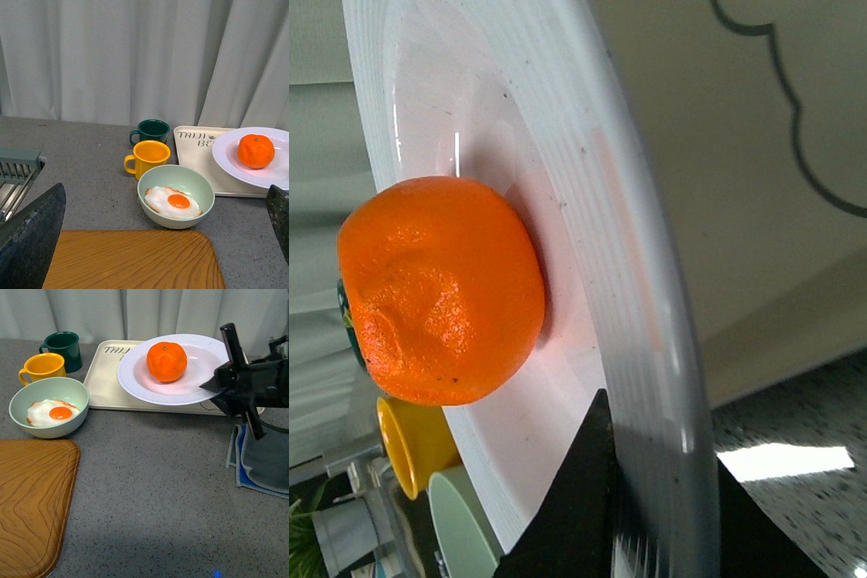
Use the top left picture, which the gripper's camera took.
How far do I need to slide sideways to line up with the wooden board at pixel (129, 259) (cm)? left: 2.8 cm
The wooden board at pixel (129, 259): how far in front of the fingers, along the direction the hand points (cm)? 14.5 cm
